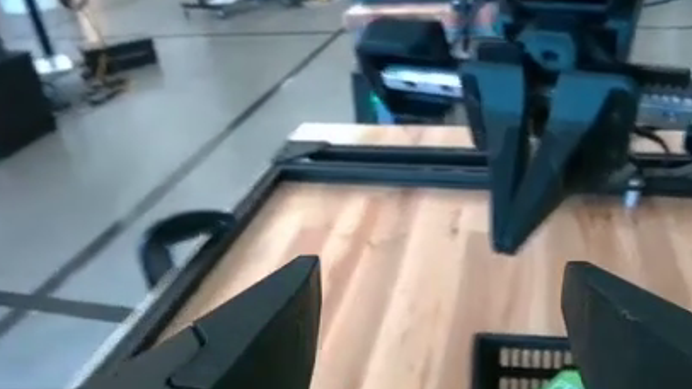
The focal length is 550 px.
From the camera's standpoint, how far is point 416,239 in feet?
1.876

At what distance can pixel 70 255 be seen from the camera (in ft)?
7.541

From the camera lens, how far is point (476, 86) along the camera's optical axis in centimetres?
24.1

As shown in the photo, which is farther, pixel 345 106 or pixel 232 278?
pixel 345 106

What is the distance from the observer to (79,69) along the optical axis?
14.073 feet

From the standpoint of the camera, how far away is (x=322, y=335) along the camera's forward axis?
0.466 meters

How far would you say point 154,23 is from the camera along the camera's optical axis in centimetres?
542.8

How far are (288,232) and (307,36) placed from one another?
455.4cm

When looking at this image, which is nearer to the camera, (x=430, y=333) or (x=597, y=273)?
(x=597, y=273)

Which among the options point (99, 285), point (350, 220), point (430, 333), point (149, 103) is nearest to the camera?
point (430, 333)

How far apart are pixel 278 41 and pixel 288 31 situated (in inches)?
9.25

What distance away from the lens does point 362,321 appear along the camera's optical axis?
475 millimetres

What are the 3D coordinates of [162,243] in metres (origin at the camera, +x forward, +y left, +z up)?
(0.577, 0.184, -0.049)

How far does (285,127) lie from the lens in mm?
3277

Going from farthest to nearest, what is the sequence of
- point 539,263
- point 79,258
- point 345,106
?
point 345,106, point 79,258, point 539,263

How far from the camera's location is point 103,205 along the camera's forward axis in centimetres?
265.5

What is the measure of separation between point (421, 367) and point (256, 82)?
3.753m

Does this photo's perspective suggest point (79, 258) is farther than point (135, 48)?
No

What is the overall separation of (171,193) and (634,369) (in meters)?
2.751

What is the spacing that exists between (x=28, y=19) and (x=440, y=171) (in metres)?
4.563

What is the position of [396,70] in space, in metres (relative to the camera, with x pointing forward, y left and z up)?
(0.277, -0.026, 0.062)

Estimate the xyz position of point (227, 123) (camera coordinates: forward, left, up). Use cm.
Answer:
(342.7, 70.8, 42.9)

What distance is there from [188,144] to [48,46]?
171.8 cm
